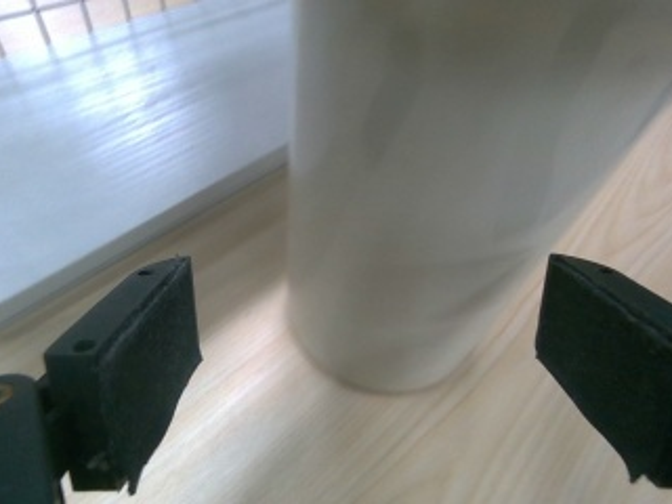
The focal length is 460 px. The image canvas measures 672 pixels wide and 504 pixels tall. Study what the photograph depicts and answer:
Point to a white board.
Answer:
(68, 148)

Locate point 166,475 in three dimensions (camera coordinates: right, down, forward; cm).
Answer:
(-5.4, 7.1, 14.3)

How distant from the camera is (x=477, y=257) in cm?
11.1

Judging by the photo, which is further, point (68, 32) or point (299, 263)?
point (68, 32)

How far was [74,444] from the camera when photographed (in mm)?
63

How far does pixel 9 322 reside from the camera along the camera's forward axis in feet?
0.544

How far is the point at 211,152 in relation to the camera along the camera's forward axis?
226 millimetres

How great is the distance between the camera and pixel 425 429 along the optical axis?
0.533 ft

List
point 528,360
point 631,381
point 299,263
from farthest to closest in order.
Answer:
point 528,360 > point 299,263 > point 631,381

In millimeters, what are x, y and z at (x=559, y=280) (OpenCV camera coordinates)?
(43, 5, 88)

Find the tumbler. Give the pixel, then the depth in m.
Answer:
(446,190), 0.094 m

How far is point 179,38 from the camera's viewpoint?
11.38 inches

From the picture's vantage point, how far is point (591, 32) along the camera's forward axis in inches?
2.71

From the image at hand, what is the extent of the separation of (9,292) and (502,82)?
18.1 centimetres

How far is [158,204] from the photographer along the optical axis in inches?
7.91

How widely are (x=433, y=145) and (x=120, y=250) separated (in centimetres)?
15.1

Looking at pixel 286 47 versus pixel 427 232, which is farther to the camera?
pixel 286 47

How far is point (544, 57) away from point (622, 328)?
0.146 feet
